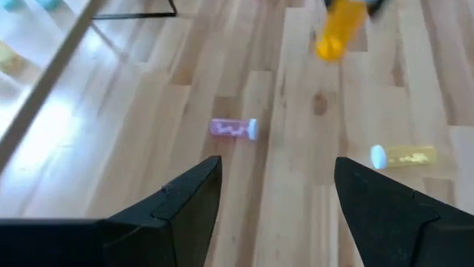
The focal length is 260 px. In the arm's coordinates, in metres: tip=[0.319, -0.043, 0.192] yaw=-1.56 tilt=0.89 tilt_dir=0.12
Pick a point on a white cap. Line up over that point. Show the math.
White cap: pixel (379, 155)
Spot straight below the gripper: (295, 236)
Gap right in the picture ≈ 0.102 m
Gap up in the picture ≈ 0.084 m
Picture right, in the arm's axes = (cos(yaw), sin(yaw)) = (cos(-1.56), sin(-1.56)) = (0.011, -1.000)
Picture up, in the arm's axes = (-sin(yaw), cos(yaw)) = (1.000, 0.011)
Move = gap right × picture right + gap up × picture up = 0.102 × (0.011, -1.000) + 0.084 × (1.000, 0.011) = (0.085, -0.101) m
Goal = tip + move = (0.319, -0.043) + (0.085, -0.101) = (0.404, -0.144) m
Length of the move = √(0.085² + (-0.101)²) = 0.132 m
Already lined up (within 0.02 m)? 0.132 ≥ 0.02, so no
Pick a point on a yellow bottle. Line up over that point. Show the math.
Yellow bottle: pixel (398, 156)
Spot straight below the gripper: (295, 236)
Gap right in the picture ≈ 0.129 m
Gap up in the picture ≈ 0.086 m
Picture right, in the arm's axes = (cos(yaw), sin(yaw)) = (cos(-1.56), sin(-1.56)) = (0.011, -1.000)
Picture up, in the arm's axes = (-sin(yaw), cos(yaw)) = (1.000, 0.011)
Move = gap right × picture right + gap up × picture up = 0.129 × (0.011, -1.000) + 0.086 × (1.000, 0.011) = (0.087, -0.128) m
Goal = tip + move = (0.319, -0.043) + (0.087, -0.128) = (0.406, -0.171) m
Length of the move = √(0.087² + (-0.128)²) = 0.155 m
Already lined up (within 0.02 m)? 0.155 ≥ 0.02, so no
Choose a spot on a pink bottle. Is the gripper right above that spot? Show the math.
Pink bottle: pixel (224, 127)
Spot straight below the gripper: (295, 236)
Gap right in the picture ≈ -0.088 m
Gap up in the picture ≈ 0.139 m
Picture right, in the arm's axes = (cos(yaw), sin(yaw)) = (cos(-1.56), sin(-1.56)) = (0.011, -1.000)
Picture up, in the arm's axes = (-sin(yaw), cos(yaw)) = (1.000, 0.011)
Move = gap right × picture right + gap up × picture up = -0.088 × (0.011, -1.000) + 0.139 × (1.000, 0.011) = (0.138, 0.090) m
Goal = tip + move = (0.319, -0.043) + (0.138, 0.090) = (0.457, 0.047) m
Length of the move = √(0.138² + 0.090²) = 0.165 m
Lined up (within 0.02 m)? 0.165 ≥ 0.02, so no
